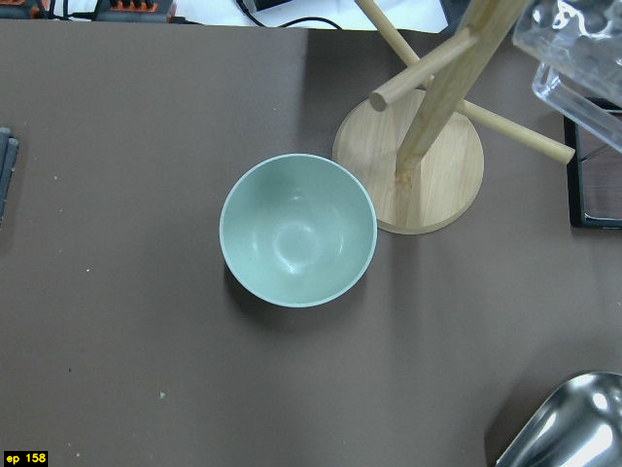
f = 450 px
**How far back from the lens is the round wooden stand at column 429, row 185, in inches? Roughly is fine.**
17

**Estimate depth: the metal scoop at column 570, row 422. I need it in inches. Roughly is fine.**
15

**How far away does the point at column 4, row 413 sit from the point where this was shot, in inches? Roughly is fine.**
16

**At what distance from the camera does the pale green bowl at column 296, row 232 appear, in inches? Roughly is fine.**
17

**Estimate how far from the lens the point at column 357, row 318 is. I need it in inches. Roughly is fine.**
17

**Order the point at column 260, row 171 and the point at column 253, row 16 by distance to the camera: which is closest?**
point at column 260, row 171

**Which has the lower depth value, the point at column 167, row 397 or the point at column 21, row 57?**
point at column 167, row 397

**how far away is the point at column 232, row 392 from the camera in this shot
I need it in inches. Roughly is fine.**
16

